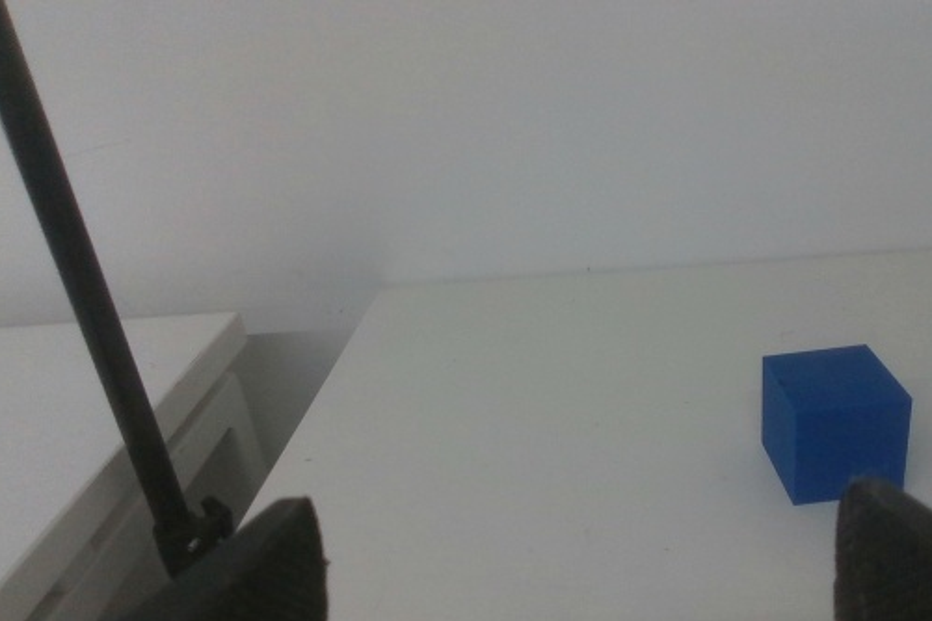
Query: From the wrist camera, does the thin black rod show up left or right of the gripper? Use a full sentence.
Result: From the hand's current position, the thin black rod is to the left.
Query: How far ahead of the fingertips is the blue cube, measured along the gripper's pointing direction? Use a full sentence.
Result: Projected onto the approach axis, the distance from the fingertips to the blue cube comes to 227 millimetres.
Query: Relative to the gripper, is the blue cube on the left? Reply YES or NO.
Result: NO
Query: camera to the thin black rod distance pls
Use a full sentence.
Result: Measured from the camera, the thin black rod is 424 millimetres away.
